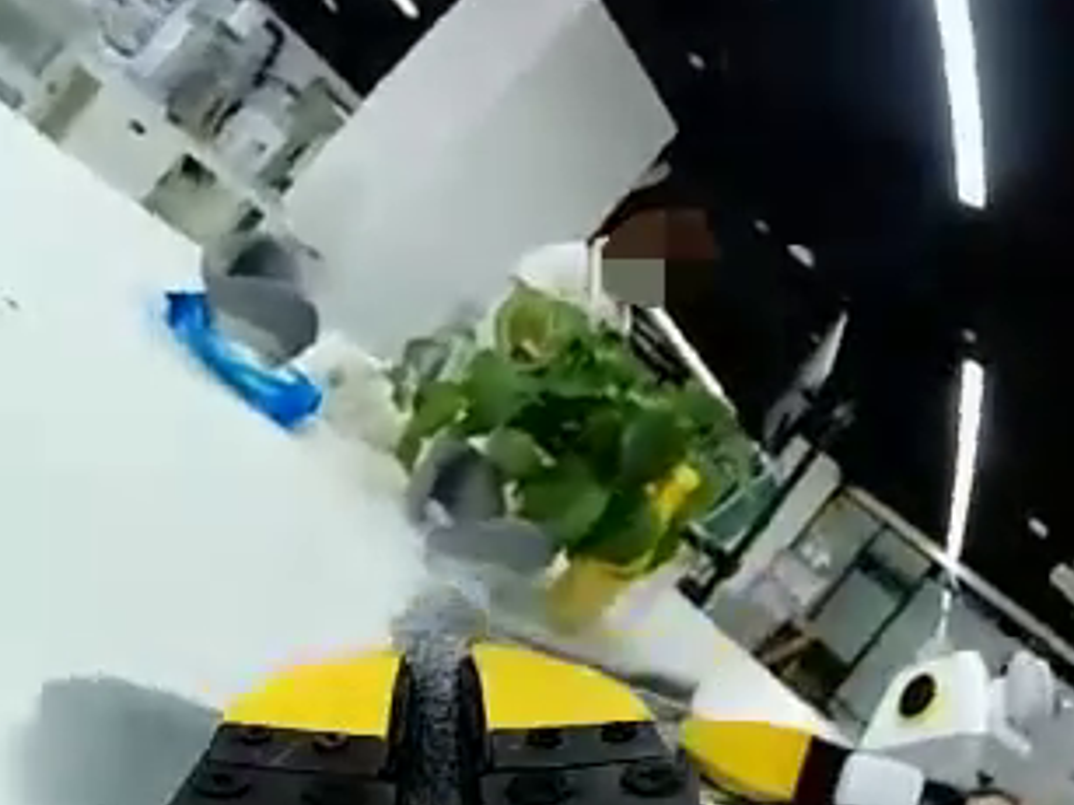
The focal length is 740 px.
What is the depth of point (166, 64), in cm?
326.7
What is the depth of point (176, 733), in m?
0.22
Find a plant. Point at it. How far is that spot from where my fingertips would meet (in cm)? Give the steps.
Where the fingertips would meet: pixel (447, 599), depth ≈ 12.4 cm
Plant: pixel (564, 407), depth ≈ 70.4 cm
Forward = object depth - fingertip depth = 70.4 - 12.4 = 58.0 cm
Right of the fingertips ≈ 10.2 cm
Down from the fingertips ≈ 4.0 cm
Total distance = √(forward² + right² + down²) = √(58.0² + 10.2² + 4.0²) = 59.0 cm
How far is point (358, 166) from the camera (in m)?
3.83
